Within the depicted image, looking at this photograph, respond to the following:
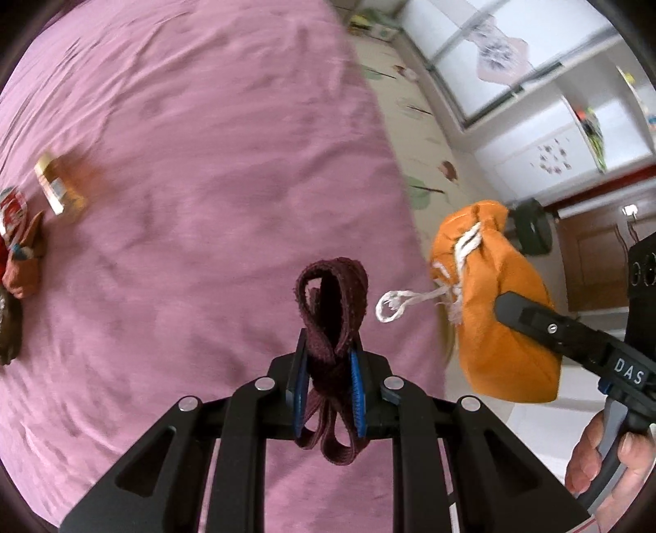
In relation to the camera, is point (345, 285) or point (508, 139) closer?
point (345, 285)

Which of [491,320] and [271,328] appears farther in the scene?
[271,328]

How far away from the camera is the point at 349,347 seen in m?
0.10

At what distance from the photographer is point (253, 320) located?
20.0 cm

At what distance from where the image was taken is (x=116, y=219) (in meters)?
0.17

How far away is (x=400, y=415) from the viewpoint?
6.6 centimetres

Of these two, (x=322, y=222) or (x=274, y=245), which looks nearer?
(x=274, y=245)

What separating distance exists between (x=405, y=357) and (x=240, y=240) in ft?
0.66

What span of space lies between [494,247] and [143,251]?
0.26m

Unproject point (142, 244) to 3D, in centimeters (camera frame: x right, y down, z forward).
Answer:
(-16.2, -2.5, 17.5)

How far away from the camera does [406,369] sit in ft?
0.80

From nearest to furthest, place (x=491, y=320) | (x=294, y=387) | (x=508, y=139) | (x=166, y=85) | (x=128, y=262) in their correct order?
(x=294, y=387), (x=491, y=320), (x=128, y=262), (x=166, y=85), (x=508, y=139)

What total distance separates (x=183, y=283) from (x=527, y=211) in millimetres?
1499

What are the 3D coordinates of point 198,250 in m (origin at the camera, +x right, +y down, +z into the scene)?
(-0.110, -0.020, 0.193)

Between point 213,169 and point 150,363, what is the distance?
0.600 feet

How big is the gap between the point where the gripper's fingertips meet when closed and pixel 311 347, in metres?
0.03

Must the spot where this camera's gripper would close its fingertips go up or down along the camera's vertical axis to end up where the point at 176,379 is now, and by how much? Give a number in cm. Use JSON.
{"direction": "down", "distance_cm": 5.3}

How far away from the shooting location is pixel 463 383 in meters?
0.96

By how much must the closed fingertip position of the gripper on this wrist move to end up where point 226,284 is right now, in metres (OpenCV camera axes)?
(-0.085, -0.026, 0.067)

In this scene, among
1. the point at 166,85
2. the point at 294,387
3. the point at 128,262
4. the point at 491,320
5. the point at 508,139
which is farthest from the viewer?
the point at 508,139

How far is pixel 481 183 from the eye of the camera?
119.2cm

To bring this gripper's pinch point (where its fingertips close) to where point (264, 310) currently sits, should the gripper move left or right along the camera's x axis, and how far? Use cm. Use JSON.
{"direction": "left", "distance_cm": 5.4}

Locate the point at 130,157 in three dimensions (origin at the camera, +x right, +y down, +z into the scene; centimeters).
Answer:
(-20.1, -11.8, 17.5)

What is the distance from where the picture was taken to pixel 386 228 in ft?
0.87

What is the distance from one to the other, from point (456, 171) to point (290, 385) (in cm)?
134.2

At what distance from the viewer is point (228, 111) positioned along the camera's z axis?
0.711 ft

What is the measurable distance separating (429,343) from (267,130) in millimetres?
293
